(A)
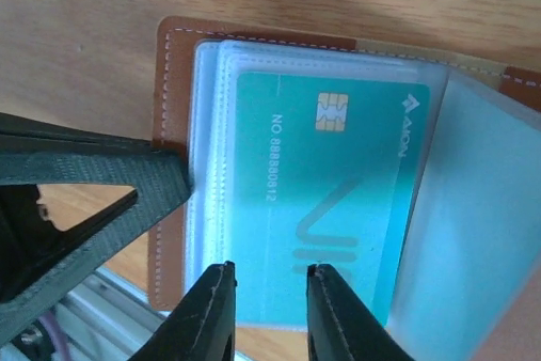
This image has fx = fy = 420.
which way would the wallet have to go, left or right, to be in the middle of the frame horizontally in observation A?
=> left
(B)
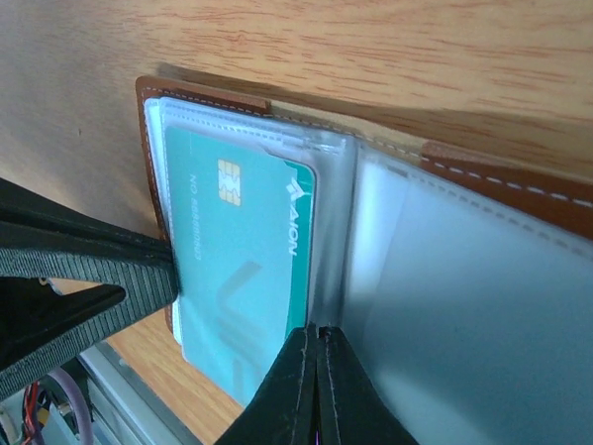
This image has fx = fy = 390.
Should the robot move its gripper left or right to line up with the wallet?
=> right
